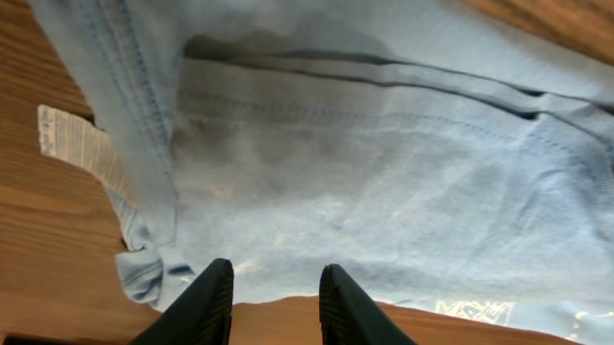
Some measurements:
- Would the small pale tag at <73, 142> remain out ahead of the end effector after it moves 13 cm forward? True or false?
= false
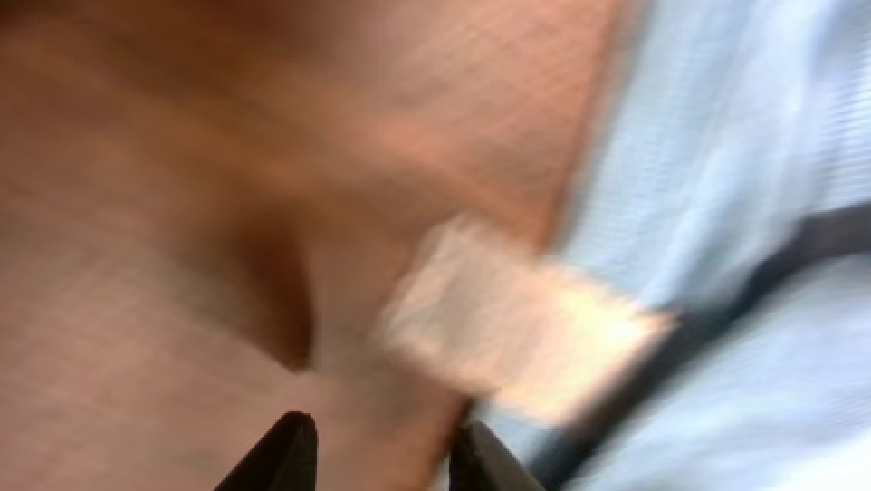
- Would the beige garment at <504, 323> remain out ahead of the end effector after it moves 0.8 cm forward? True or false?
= true
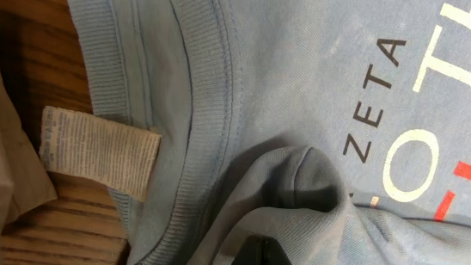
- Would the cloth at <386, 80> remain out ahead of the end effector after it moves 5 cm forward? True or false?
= true
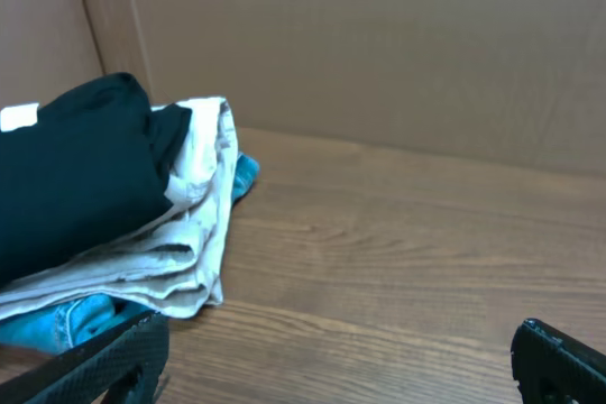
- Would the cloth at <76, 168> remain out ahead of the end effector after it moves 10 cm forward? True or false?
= true
